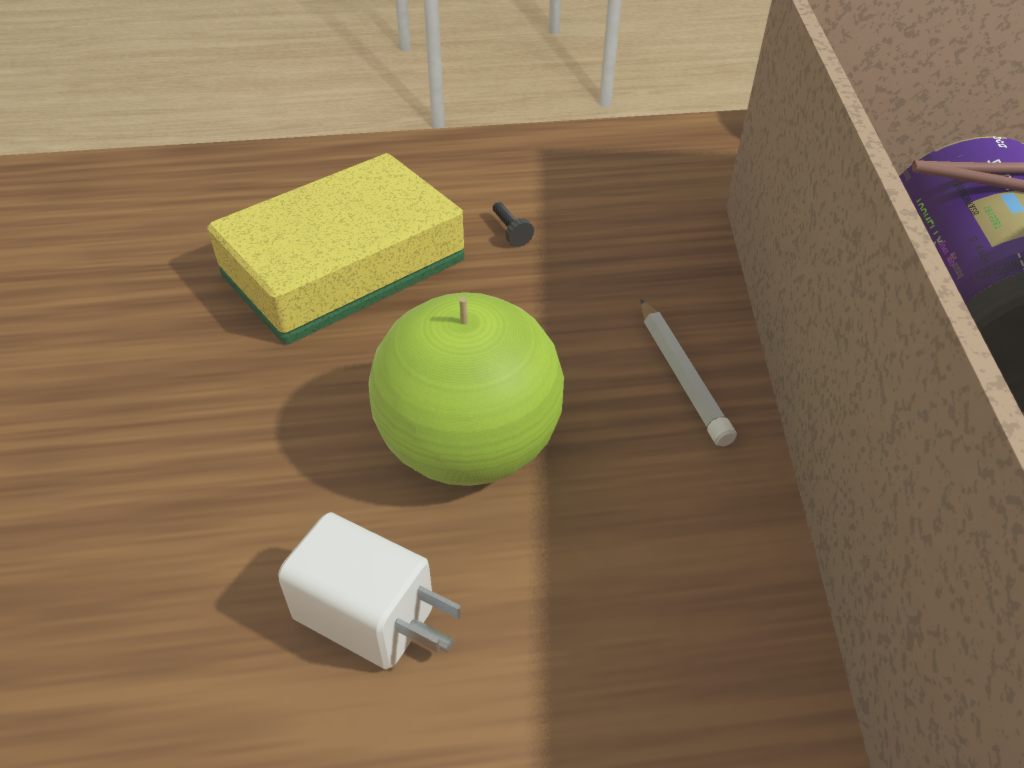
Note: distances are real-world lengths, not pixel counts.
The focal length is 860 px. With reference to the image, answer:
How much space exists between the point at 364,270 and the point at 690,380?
15.0 cm

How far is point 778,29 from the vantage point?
367 millimetres

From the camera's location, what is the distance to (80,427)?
345mm

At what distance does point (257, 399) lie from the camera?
0.357 m

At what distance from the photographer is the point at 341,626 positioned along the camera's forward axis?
10.44 inches

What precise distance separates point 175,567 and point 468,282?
18.5 cm

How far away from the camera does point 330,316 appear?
1.262ft

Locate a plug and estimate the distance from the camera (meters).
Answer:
[363,591], 0.259 meters

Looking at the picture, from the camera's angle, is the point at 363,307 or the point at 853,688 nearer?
the point at 853,688

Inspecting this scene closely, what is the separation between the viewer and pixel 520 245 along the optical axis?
42.9cm

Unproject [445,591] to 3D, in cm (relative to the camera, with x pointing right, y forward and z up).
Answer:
(-2.3, 29.5, -7.2)

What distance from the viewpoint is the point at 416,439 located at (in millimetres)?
289

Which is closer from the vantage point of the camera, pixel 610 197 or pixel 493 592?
pixel 493 592

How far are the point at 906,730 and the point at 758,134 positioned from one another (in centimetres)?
26.5

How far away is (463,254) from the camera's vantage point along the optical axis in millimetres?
418

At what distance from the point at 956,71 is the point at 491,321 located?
10.38 inches

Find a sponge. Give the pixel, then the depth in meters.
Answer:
[337,245], 0.380 meters

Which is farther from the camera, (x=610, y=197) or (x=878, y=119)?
(x=610, y=197)

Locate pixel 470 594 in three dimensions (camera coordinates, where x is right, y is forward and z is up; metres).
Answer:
(-0.014, 0.295, -0.072)
